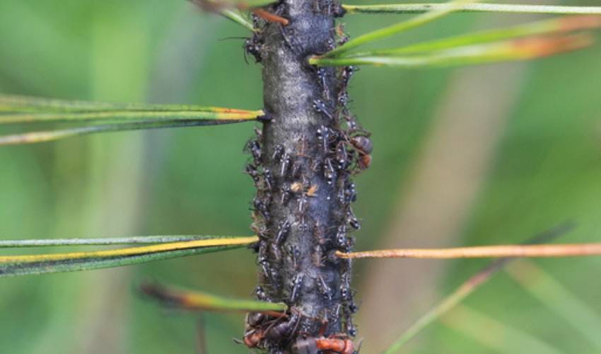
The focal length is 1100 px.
camera depth of the yellowing pine needle at (470, 53): 147 mm
